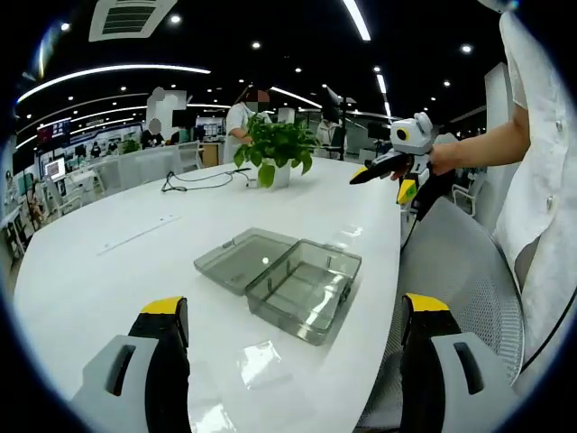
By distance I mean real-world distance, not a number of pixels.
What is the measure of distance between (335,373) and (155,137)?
417.5 centimetres

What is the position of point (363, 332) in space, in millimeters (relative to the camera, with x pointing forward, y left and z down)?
(209, -96, 158)

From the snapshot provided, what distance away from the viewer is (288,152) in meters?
0.697

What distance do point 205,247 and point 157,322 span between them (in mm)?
329

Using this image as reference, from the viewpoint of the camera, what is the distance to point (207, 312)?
0.734 ft

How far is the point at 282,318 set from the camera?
0.637 feet

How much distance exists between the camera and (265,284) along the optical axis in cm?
25.9

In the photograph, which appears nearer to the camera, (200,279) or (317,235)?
(200,279)

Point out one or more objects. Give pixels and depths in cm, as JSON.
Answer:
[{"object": "long divider", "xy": [139, 234], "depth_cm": 37.8}]

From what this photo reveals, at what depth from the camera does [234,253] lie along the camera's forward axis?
32.6 centimetres

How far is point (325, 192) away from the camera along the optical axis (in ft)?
2.528

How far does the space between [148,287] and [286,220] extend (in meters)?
0.373

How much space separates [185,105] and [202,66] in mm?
1494

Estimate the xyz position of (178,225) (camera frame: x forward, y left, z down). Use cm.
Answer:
(44.0, 30.4, 2.8)

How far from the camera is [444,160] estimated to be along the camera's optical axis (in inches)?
11.36

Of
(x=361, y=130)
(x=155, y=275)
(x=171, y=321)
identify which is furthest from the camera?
(x=361, y=130)

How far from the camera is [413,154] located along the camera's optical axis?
0.307 meters

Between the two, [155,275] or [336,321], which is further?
[155,275]
